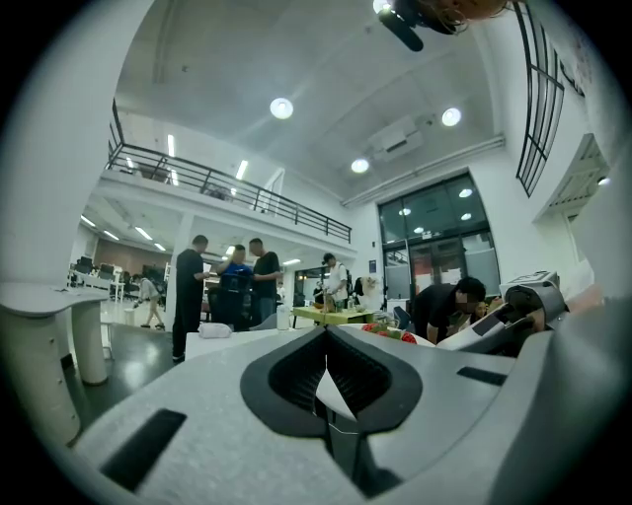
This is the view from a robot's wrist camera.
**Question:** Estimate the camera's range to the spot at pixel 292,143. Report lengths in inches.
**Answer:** 159.6 inches.

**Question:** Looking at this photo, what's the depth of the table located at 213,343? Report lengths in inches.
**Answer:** 22.8 inches.

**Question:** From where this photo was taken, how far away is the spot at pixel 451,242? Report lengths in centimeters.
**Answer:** 368.5 centimeters.

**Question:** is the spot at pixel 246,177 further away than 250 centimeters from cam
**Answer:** Yes.

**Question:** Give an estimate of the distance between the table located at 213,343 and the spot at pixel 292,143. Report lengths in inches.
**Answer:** 206.4 inches.

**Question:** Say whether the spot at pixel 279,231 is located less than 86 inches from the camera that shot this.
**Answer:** No.

